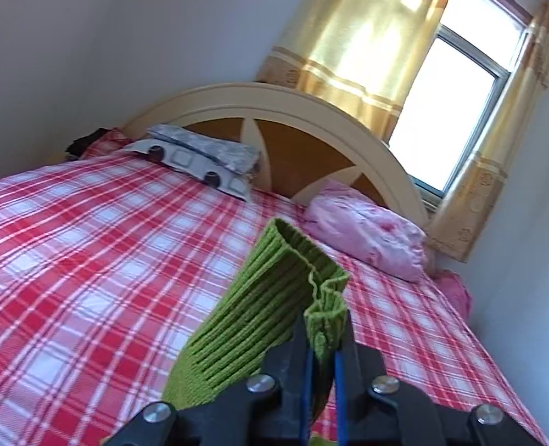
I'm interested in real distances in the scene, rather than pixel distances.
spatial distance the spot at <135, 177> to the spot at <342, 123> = 103 centimetres
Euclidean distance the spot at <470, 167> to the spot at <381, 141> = 54 centimetres
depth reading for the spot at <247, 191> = 144 centimetres
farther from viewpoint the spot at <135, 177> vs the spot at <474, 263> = the spot at <474, 263>
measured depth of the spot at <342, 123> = 162 centimetres
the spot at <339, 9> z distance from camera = 148 centimetres
